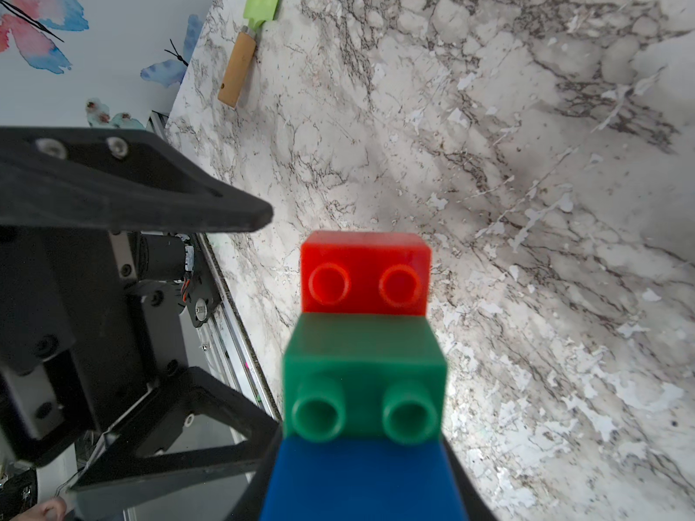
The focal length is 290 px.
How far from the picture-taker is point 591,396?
169 mm

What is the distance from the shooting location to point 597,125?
0.169m

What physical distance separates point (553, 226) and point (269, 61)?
349 millimetres

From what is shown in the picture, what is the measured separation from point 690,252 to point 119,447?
28.3 cm

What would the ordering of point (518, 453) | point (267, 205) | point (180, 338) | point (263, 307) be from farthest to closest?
1. point (263, 307)
2. point (518, 453)
3. point (180, 338)
4. point (267, 205)

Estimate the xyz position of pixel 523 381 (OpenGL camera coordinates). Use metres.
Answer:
(0.114, -0.073, -0.189)

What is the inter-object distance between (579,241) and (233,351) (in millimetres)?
381

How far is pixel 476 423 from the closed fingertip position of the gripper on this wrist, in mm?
154

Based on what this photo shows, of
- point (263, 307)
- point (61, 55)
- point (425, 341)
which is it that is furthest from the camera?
point (61, 55)

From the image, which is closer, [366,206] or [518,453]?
[518,453]

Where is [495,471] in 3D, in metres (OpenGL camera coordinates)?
(0.101, -0.134, -0.198)

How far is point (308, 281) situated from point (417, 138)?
199 millimetres

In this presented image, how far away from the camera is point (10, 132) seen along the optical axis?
0.075 metres

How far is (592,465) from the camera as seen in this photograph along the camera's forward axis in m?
0.168

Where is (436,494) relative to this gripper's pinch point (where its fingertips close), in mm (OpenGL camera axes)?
(15, 10, 42)

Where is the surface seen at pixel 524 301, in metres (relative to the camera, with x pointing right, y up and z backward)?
(0.115, -0.024, -0.189)

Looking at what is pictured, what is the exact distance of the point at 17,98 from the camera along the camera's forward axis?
17.88 inches

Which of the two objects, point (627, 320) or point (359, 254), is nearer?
point (359, 254)

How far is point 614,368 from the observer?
0.533 feet

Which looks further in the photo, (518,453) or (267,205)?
(518,453)

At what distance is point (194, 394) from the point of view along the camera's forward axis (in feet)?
0.493

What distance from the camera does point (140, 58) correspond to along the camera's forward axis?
0.503 m

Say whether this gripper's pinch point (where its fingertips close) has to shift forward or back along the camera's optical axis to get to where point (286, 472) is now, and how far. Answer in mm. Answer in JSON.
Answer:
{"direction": "back", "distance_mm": 41}

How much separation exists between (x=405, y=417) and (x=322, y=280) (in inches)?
1.36

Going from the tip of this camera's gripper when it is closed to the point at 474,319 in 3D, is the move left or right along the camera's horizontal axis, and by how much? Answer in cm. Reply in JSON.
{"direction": "right", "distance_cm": 8.9}

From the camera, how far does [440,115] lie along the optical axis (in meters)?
0.225

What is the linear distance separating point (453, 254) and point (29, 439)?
0.231 meters
